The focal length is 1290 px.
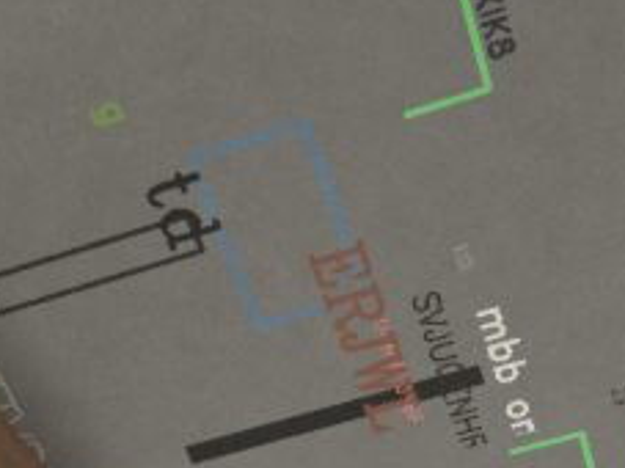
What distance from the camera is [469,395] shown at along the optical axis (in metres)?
0.143

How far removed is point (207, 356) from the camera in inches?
5.44

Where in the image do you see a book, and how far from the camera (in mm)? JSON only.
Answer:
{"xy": [298, 221], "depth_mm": 130}

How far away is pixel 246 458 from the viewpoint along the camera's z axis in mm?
146

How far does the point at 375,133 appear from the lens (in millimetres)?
126

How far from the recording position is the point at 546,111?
0.126 metres

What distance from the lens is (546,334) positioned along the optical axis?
13.9 cm
